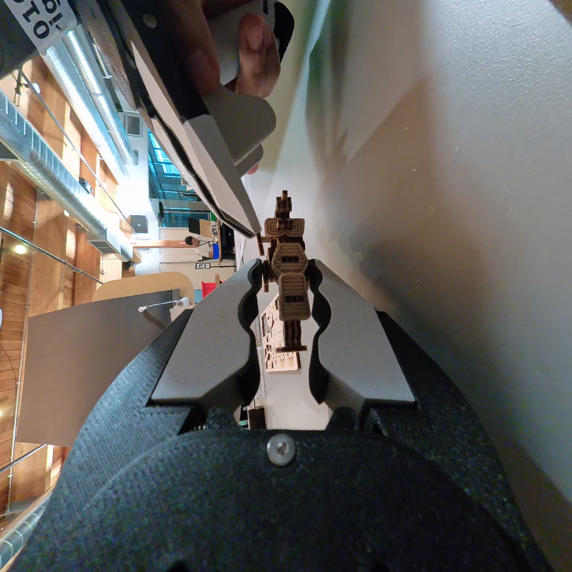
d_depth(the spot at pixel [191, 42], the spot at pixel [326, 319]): 2.1 centimeters
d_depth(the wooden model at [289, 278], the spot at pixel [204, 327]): 3.4 centimeters
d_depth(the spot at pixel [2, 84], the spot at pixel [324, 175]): 275.3 centimeters
